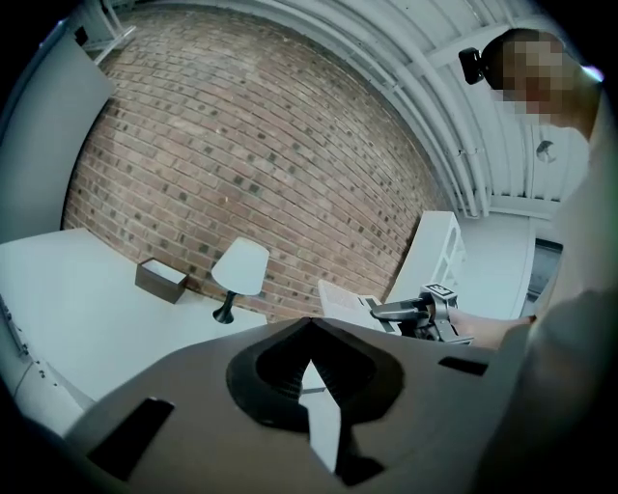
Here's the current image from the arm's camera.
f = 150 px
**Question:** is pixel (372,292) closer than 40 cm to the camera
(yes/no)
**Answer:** no

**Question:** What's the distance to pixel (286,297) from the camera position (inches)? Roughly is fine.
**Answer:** 31 in

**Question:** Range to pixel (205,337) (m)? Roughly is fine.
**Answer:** 0.40 m

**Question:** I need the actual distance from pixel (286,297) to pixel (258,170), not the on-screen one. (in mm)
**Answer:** 676 mm

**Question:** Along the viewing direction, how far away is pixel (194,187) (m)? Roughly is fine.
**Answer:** 0.52 m

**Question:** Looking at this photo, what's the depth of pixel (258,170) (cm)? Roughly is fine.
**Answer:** 61 cm

